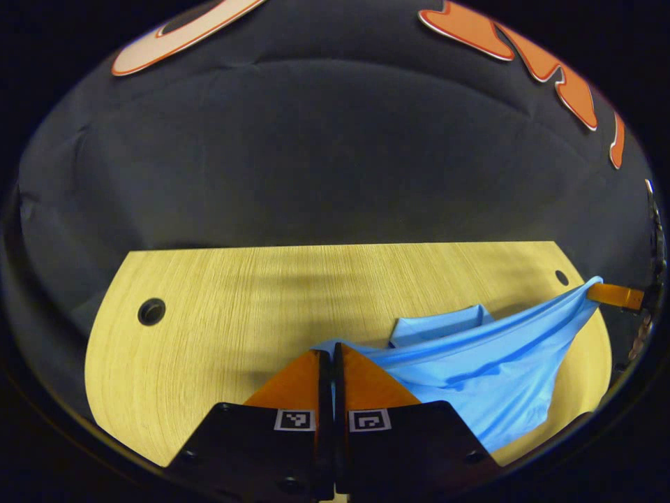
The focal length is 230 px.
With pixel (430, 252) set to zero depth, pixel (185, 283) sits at -6.9cm.
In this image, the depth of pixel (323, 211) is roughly 30.7cm.
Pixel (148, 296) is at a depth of 28.1cm.
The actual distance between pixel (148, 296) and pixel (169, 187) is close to 21.9cm.
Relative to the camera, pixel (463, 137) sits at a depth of 20.7cm.
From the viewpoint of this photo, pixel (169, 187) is 23.2cm away.
